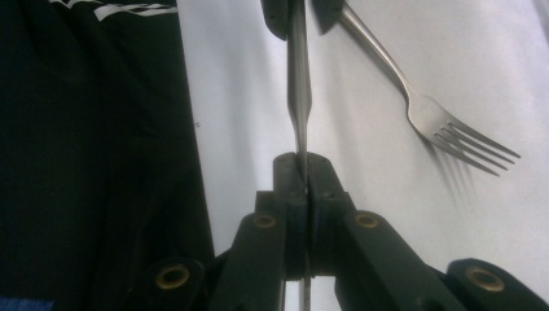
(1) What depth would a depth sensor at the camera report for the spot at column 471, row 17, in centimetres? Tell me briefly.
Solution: About 19.1 centimetres from the camera.
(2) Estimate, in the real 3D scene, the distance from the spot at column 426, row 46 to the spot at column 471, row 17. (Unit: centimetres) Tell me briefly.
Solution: Around 4.1 centimetres.
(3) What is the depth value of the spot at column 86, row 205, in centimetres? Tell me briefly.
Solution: 18.5 centimetres.
